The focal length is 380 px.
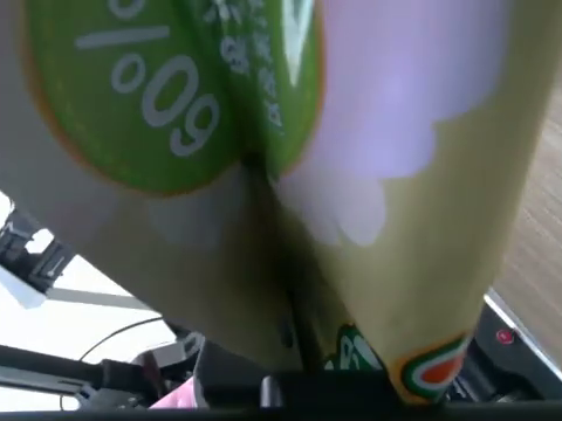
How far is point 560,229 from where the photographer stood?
312 millimetres

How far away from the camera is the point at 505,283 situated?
333 millimetres

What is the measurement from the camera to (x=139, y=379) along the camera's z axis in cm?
45.5

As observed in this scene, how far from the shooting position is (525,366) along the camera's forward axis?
0.31m

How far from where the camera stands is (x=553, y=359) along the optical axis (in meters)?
0.29

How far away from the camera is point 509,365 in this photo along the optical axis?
0.31m

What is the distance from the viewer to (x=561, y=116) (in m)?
0.33

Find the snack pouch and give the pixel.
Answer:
(296,176)

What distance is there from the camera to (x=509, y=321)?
0.33m
